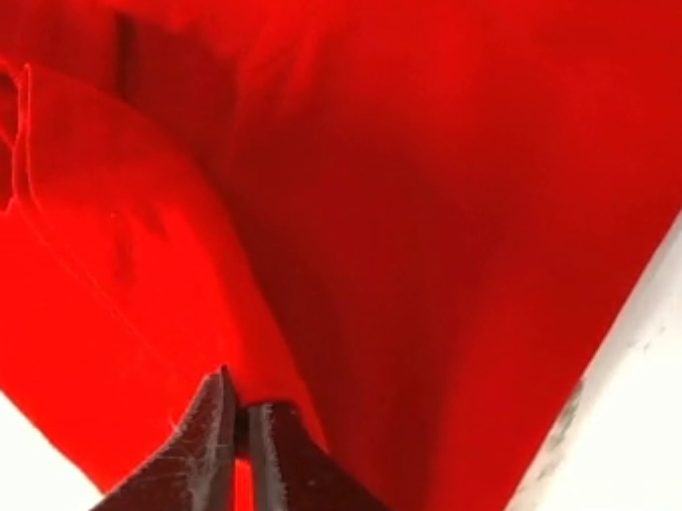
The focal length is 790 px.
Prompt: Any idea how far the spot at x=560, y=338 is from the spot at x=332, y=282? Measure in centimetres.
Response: 5.9 centimetres

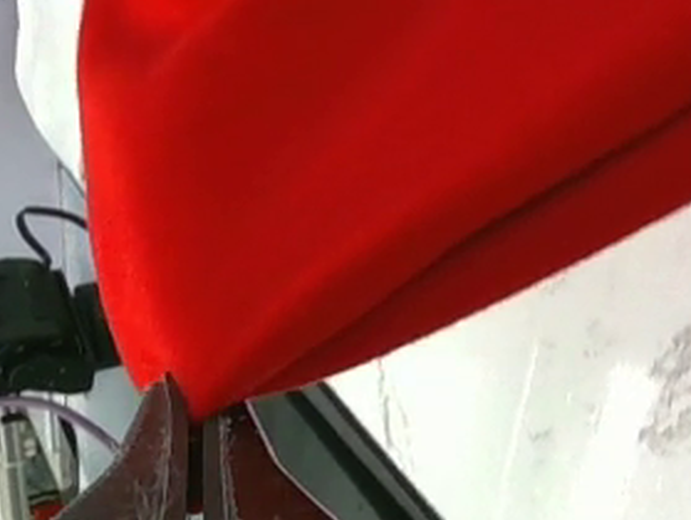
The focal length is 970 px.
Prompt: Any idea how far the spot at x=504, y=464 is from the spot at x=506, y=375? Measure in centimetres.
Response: 3.6 centimetres

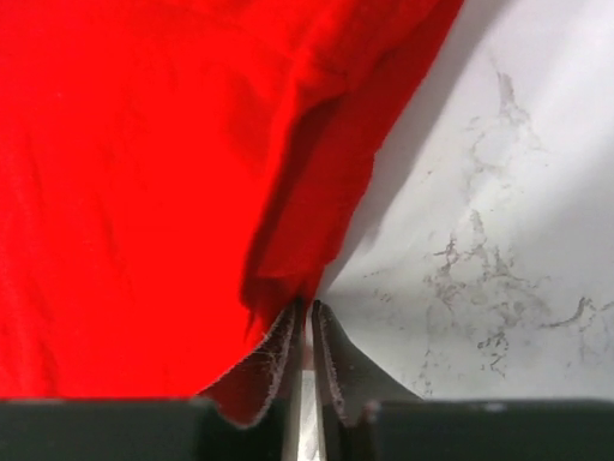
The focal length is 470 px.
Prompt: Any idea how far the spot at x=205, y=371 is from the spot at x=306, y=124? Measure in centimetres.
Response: 10.5 centimetres

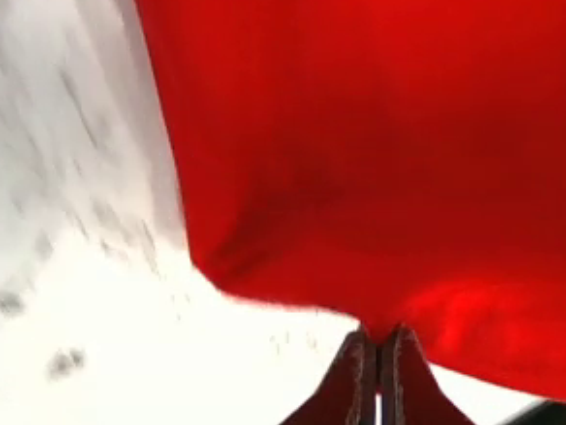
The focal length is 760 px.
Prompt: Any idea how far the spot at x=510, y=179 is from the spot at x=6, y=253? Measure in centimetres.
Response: 13.5 centimetres

